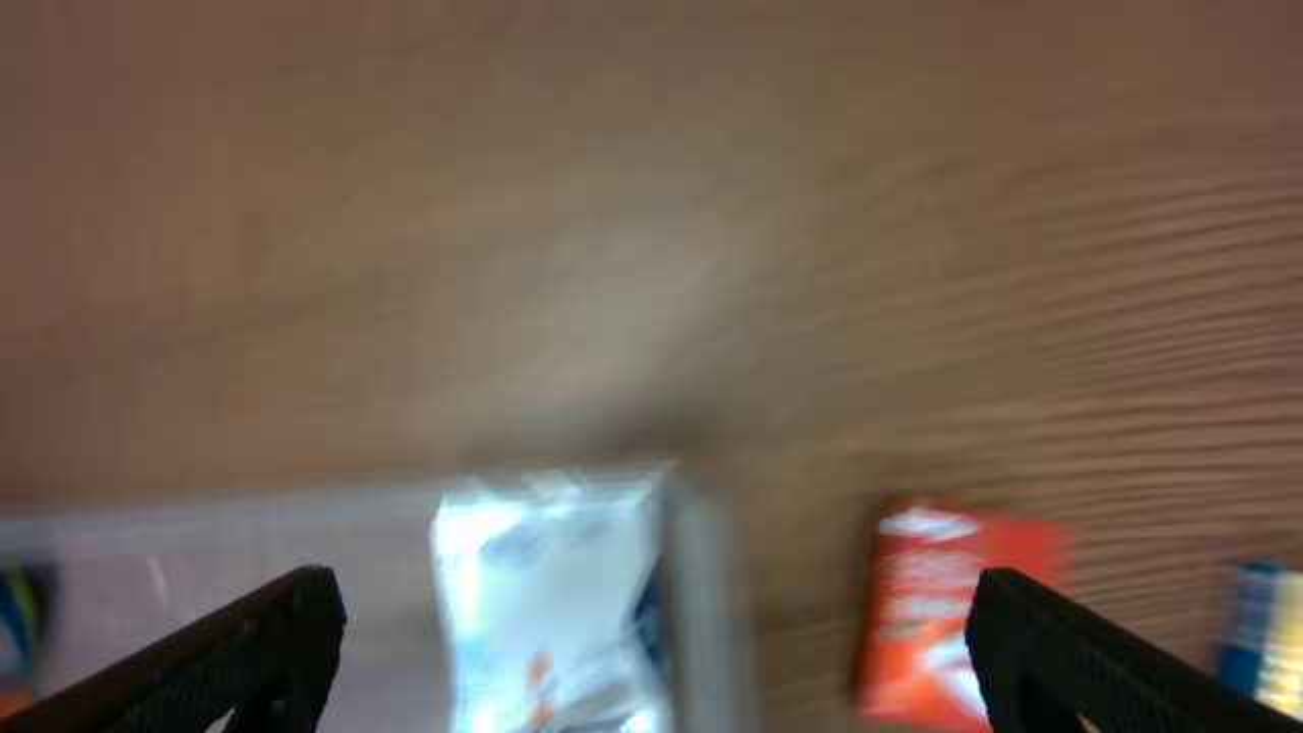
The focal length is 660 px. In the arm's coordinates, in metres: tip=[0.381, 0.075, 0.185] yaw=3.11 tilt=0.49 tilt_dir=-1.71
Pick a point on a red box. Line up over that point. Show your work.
Red box: at (943, 540)
Going straight down, the gripper lands at: (621, 470)
Offset right in the picture ~ 0.127 m
Offset up in the picture ~ -0.025 m
Picture right, in the arm's axes = (cos(yaw), sin(yaw)) = (cos(3.11), sin(3.11)) = (-1.000, 0.032)
Picture up, in the arm's axes = (-sin(yaw), cos(yaw)) = (-0.032, -1.000)
Move = offset right * picture right + offset up * picture up = 0.127 * (-1.000, 0.032) + (-0.025) * (-0.032, -1.000) = (-0.126, 0.029) m
Goal = tip + move = (0.381, 0.075) + (-0.126, 0.029) = (0.255, 0.104) m
Length of the move = sqrt((-0.126)**2 + 0.029**2) = 0.129 m
Lined up to begin with (within 0.02 m)? 0.129 >= 0.02, so no
